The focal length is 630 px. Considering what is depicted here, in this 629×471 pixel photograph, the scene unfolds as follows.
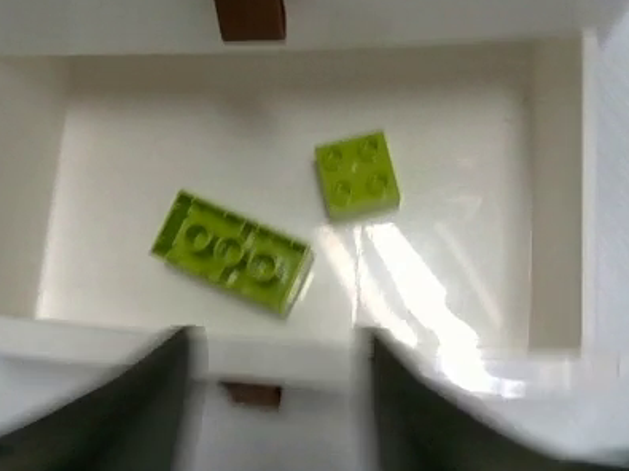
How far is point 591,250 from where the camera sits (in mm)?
210

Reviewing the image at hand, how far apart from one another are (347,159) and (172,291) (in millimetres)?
105

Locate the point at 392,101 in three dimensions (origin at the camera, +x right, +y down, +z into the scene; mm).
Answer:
(38, -65, 308)

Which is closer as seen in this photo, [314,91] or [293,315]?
[293,315]

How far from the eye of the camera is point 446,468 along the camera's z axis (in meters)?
0.07

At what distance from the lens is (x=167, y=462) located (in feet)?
0.39

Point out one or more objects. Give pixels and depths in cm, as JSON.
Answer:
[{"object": "long brick", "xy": [233, 250], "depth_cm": 27.7}, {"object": "square brick", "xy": [355, 175], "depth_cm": 27.8}]

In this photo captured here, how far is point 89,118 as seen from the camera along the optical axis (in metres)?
0.32

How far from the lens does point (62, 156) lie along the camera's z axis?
0.32 meters

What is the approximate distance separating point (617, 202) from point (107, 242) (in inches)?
9.60

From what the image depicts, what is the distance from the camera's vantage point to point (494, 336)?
0.925 feet

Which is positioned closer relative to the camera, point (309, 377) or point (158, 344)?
point (158, 344)

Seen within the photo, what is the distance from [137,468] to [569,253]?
17.7 cm

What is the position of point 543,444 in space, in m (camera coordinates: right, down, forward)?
(0.101, 0.092, 0.271)

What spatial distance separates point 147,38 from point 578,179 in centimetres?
16.3

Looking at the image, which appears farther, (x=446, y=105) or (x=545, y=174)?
(x=446, y=105)

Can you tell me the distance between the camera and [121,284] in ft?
0.99

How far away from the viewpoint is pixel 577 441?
0.27 meters
